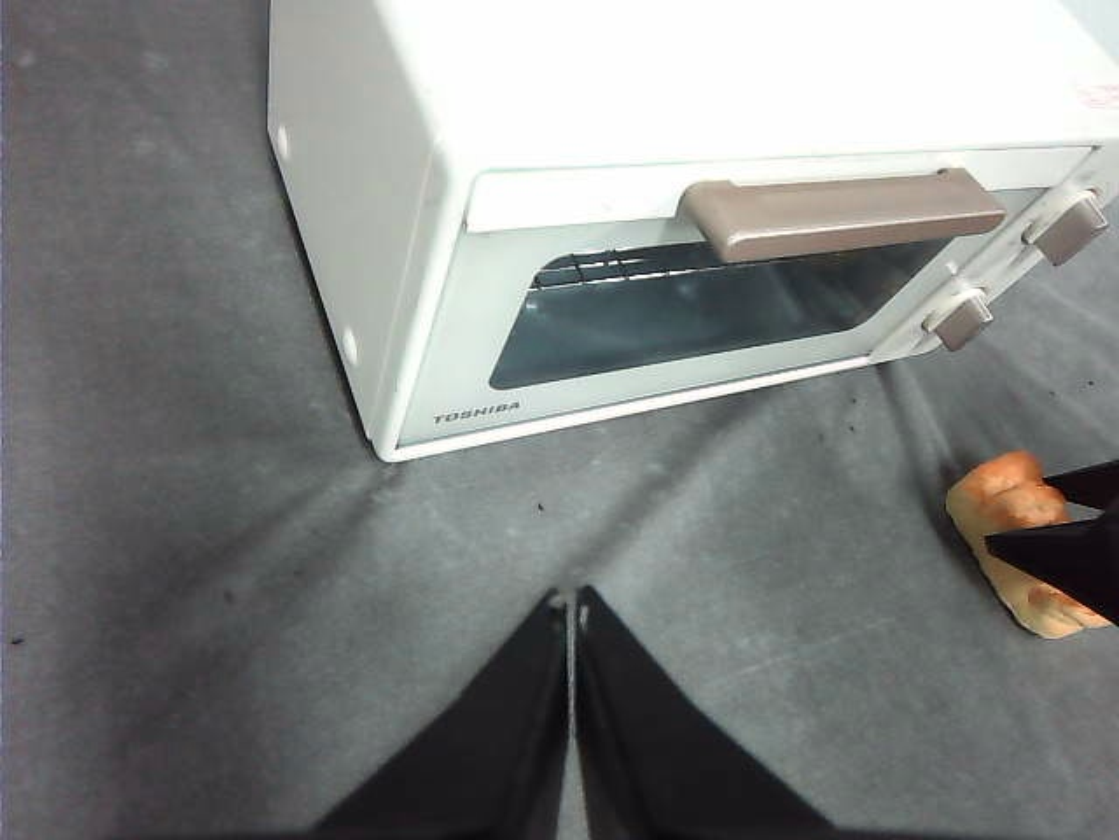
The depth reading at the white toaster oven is 237 millimetres.
